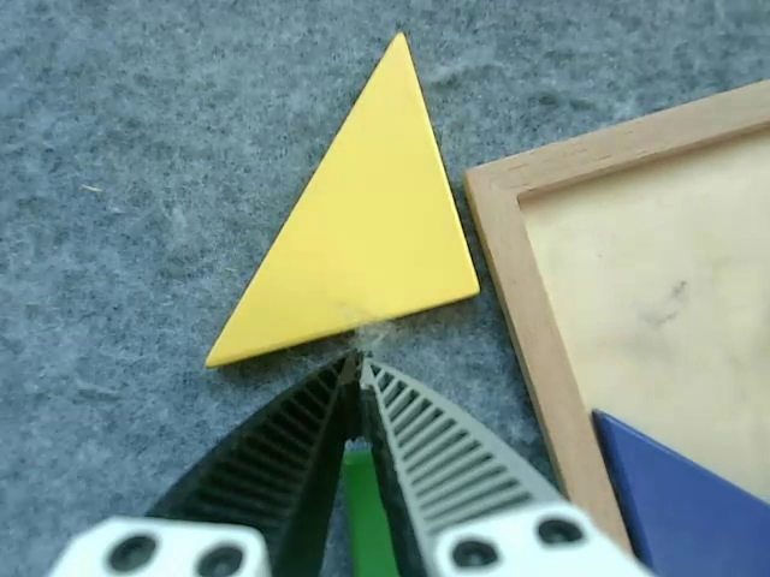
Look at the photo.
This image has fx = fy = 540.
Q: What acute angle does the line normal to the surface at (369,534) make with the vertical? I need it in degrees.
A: 7 deg
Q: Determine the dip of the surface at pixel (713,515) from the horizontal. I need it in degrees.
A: 0 deg
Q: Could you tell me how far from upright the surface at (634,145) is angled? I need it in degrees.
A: 77 deg
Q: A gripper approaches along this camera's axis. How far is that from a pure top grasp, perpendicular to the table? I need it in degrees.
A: 6 deg
